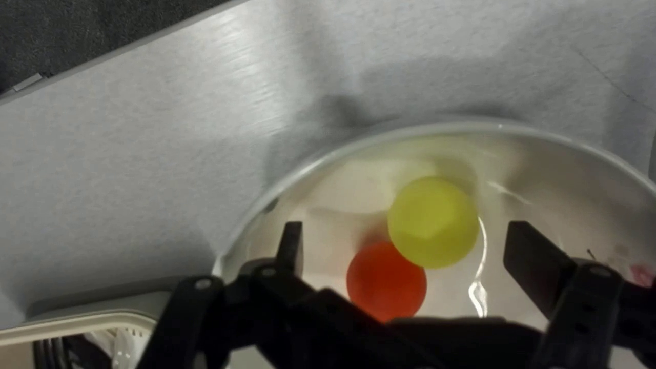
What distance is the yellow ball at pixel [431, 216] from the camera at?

Approximately 17.6 cm

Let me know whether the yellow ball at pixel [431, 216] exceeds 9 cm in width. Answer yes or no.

No

